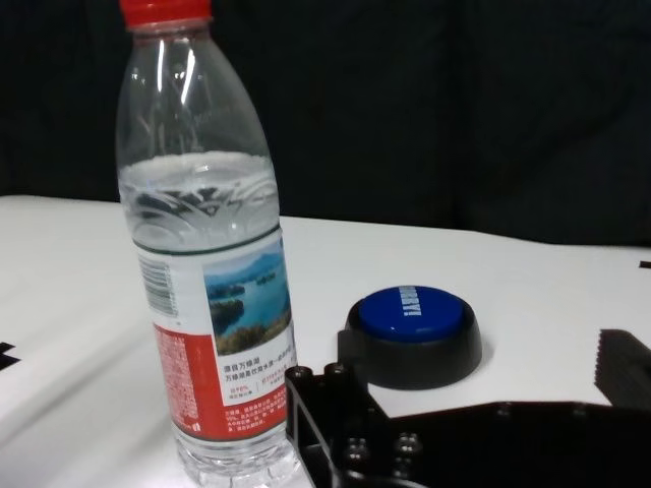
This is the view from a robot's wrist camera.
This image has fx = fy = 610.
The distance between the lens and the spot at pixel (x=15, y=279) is 57.3 cm.
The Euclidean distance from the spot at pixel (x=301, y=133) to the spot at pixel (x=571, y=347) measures 34.9 cm.
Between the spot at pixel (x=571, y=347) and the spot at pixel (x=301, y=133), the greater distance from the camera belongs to the spot at pixel (x=301, y=133).
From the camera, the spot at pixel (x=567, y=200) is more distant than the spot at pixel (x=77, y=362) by 12.5 cm.
